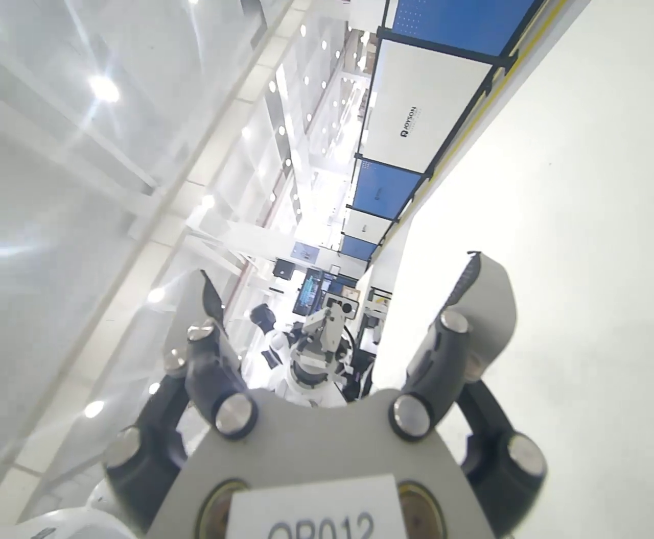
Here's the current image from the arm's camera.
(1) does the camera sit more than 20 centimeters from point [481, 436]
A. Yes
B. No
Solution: B. No
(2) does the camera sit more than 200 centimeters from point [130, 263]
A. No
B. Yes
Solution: B. Yes
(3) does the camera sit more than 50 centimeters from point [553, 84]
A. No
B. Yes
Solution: A. No
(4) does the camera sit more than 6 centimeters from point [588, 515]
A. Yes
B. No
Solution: A. Yes
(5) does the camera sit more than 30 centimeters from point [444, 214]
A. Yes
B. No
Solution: A. Yes
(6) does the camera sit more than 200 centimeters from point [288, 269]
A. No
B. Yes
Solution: B. Yes
